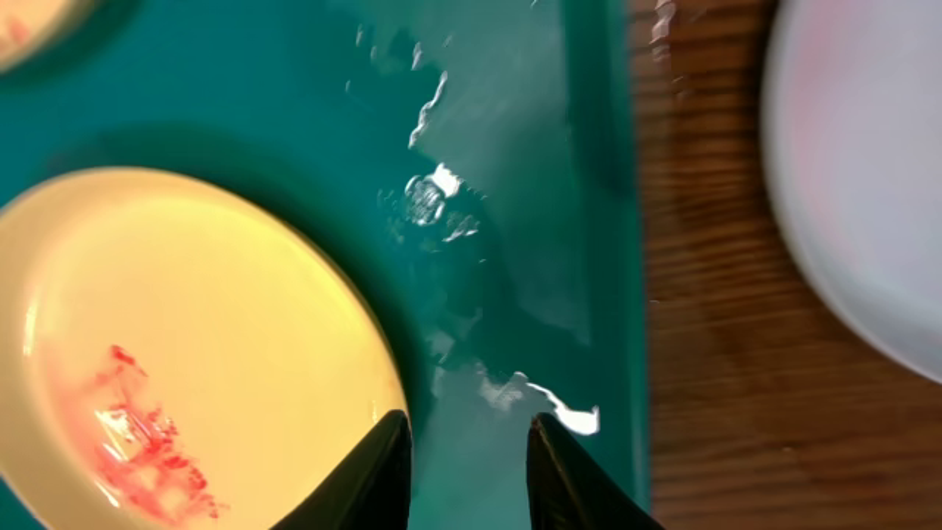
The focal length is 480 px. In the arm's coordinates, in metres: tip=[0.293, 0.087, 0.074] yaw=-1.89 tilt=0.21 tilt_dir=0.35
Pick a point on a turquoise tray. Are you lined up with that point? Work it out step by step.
Turquoise tray: pixel (305, 102)
Spot straight below the gripper: (496, 305)
Error right in the image ≈ -0.067 m
Error up in the image ≈ 0.068 m
Image right, in the arm's axes = (cos(yaw), sin(yaw)) = (cos(-1.89), sin(-1.89)) = (-0.314, -0.949)
Image up, in the arm's axes = (-sin(yaw), cos(yaw)) = (0.949, -0.314)
Move = error right * image right + error up * image up = -0.067 * (-0.314, -0.949) + 0.068 * (0.949, -0.314) = (0.086, 0.042) m
New position = tip + move = (0.293, 0.087) + (0.086, 0.042) = (0.379, 0.129) m
Length of the move = sqrt(0.086^2 + 0.042^2) = 0.096 m
Lined up (within 0.02 m)? 0.096 >= 0.02, so no
